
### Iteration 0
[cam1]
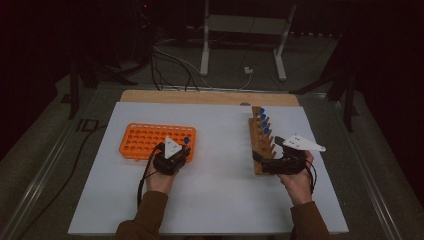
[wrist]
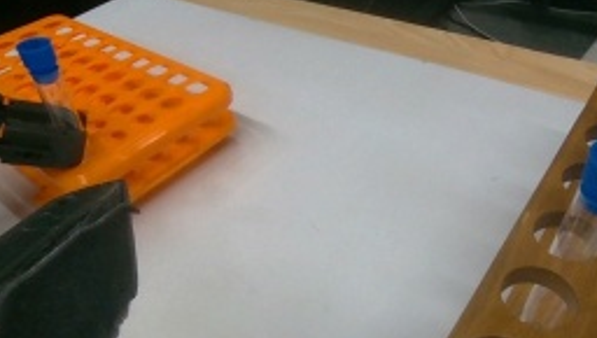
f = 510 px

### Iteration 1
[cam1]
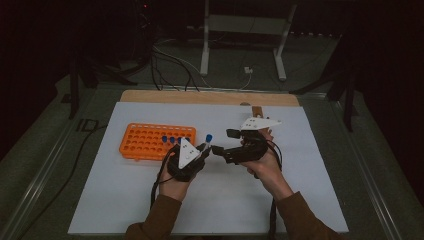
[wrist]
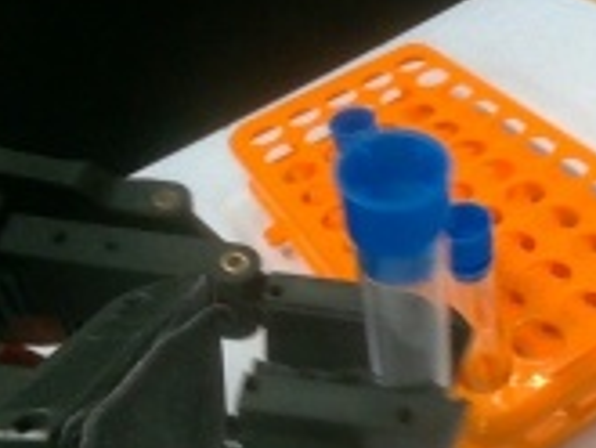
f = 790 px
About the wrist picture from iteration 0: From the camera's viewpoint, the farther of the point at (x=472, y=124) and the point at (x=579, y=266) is the point at (x=472, y=124).
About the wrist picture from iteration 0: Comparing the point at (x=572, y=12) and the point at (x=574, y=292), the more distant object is the point at (x=572, y=12).
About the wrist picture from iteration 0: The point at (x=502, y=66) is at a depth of 447mm.
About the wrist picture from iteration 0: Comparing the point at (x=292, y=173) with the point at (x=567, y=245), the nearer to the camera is the point at (x=567, y=245).
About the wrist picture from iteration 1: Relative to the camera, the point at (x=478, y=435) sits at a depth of 247mm.
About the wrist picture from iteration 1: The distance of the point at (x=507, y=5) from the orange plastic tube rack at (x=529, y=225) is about 290mm.
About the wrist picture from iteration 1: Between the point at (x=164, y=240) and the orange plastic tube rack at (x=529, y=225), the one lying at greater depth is the orange plastic tube rack at (x=529, y=225).
